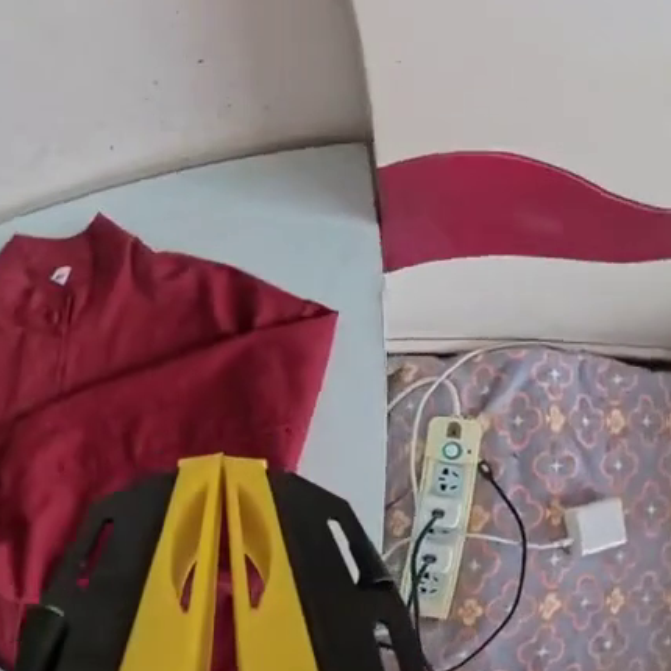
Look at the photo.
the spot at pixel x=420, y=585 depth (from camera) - 55.5 centimetres
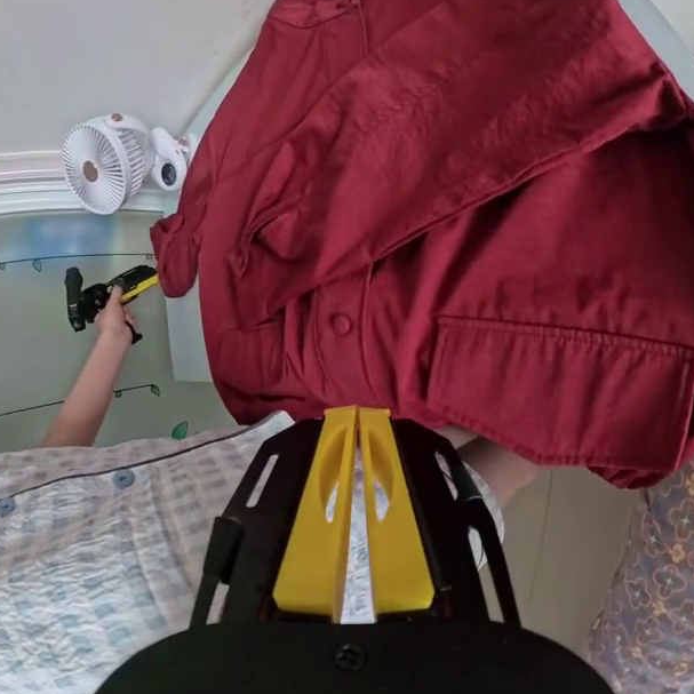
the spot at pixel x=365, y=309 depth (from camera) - 27.0 centimetres
